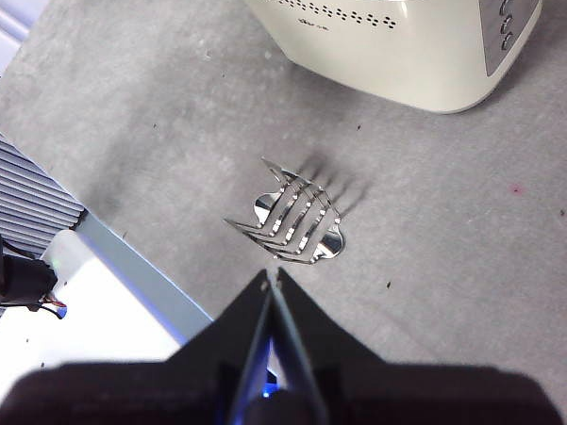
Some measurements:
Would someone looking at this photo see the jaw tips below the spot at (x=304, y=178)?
Yes.
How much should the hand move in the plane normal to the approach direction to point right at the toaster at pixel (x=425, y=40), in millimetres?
Move 106 millimetres right and 66 millimetres up.
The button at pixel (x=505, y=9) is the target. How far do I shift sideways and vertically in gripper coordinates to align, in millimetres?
Go 163 millimetres right and 87 millimetres up.
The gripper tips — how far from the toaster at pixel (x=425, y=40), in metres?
About 0.246 metres from the toaster at pixel (x=425, y=40).
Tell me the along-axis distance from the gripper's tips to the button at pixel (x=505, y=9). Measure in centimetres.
22.2 centimetres.
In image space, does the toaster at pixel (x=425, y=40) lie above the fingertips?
Yes.
